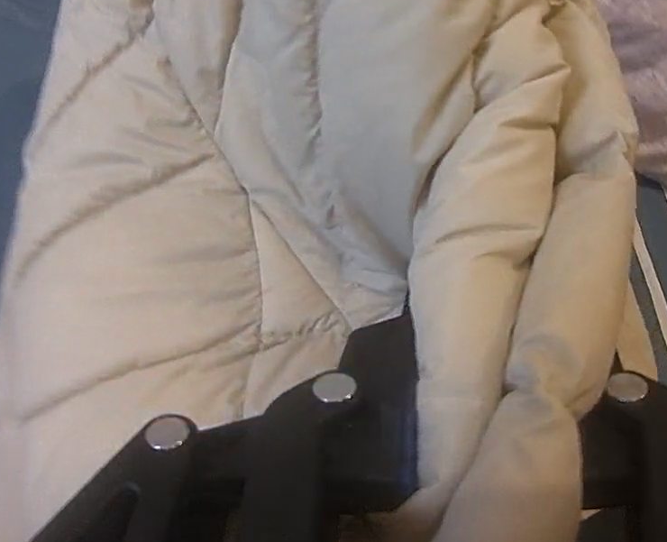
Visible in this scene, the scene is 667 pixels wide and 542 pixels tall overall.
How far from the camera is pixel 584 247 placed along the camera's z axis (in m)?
0.085

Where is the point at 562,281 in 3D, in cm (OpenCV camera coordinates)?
(3.6, 0.2, 8.3)

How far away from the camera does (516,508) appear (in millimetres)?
65

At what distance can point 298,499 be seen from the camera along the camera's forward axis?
67 millimetres

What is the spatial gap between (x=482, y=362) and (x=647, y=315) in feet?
1.446

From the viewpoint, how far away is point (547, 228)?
0.090 meters

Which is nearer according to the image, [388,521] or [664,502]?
[664,502]

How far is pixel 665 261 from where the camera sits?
49.8 centimetres

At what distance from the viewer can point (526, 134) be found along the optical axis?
0.299 ft

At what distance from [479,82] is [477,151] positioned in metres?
0.015

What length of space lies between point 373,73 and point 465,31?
0.022 meters

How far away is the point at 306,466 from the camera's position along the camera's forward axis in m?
0.072

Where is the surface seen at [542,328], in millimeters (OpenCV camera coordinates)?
(31, 10, 80)

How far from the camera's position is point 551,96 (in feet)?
0.300

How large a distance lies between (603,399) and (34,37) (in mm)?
366

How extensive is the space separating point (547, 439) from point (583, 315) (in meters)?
0.022

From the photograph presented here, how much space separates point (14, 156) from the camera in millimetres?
266

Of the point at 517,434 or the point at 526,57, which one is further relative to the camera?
the point at 526,57

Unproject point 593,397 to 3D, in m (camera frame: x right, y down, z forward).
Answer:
(0.038, 0.021, 0.077)

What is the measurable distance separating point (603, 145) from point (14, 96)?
0.317 metres
